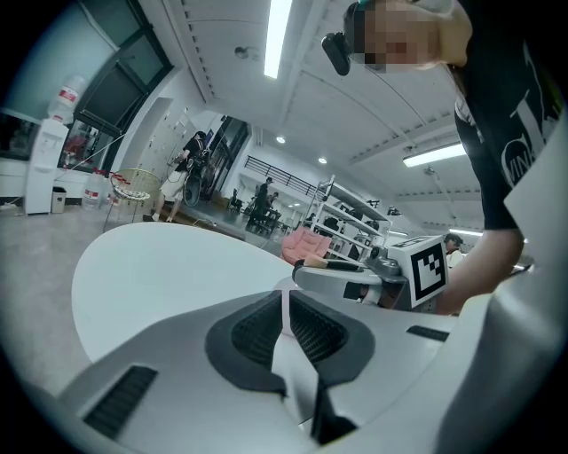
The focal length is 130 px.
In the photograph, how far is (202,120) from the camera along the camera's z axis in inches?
98.79

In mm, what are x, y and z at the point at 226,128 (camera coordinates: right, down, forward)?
(-2239, -3782, 4205)

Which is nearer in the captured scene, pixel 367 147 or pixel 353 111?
pixel 353 111

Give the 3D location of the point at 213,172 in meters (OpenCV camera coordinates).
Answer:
(-2.484, -1.882, 4.127)

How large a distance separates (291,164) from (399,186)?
368.5 centimetres

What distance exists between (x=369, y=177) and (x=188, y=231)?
4119 millimetres

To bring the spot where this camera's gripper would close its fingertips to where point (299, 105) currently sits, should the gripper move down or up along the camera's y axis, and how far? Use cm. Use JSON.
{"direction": "up", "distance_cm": 230.4}

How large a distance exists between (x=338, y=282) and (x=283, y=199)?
497.6 cm

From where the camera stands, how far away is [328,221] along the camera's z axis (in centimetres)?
346.7

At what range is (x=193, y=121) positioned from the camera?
7.284 ft

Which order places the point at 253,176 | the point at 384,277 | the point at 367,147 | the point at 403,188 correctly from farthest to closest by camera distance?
the point at 253,176 → the point at 403,188 → the point at 367,147 → the point at 384,277

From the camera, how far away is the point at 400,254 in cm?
12.9

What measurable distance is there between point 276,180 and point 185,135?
338.0 centimetres

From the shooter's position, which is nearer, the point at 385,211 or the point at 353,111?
the point at 353,111

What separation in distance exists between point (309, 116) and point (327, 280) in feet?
10.007

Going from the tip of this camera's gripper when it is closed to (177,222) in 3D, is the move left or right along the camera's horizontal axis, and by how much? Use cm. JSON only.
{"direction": "left", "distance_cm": 181.9}

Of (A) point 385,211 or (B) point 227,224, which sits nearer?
(B) point 227,224

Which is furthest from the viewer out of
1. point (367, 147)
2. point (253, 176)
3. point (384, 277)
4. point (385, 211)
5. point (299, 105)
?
point (253, 176)

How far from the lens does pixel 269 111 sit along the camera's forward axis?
234.6 cm

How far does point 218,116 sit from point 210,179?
203.9cm

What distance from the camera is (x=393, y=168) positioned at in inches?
94.71

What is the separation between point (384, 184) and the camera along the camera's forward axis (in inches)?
126.89

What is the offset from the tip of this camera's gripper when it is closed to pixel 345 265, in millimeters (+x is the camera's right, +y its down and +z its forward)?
(84, 6, 80)

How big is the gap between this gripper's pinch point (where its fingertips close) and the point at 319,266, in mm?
73

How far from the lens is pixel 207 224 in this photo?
232.2 cm

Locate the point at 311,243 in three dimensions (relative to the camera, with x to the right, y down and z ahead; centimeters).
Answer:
(45.4, 28.6, 225.4)

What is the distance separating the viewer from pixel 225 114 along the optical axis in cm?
245.0
